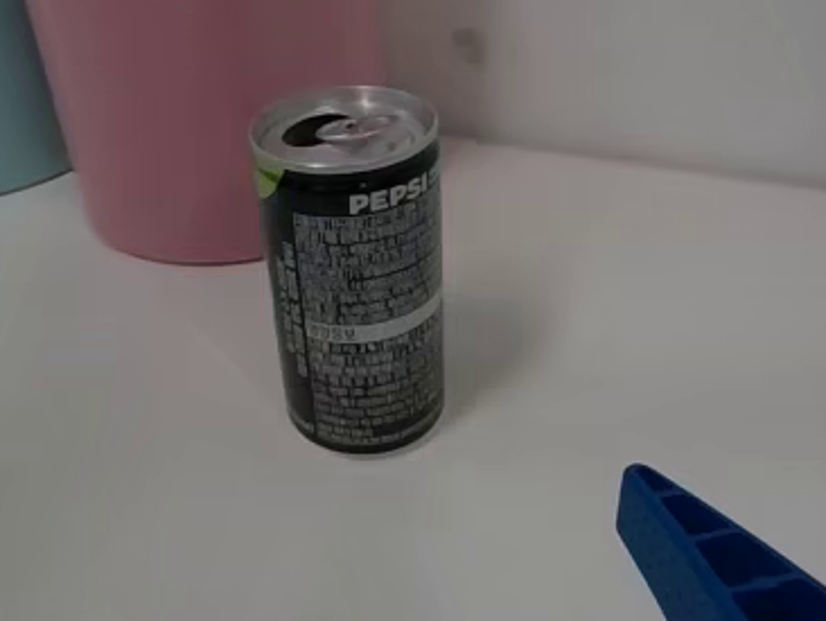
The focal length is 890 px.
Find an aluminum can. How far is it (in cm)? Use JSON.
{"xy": [355, 272], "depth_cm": 24.3}
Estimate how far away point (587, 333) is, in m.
0.32
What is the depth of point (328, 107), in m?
0.27
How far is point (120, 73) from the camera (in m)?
0.34
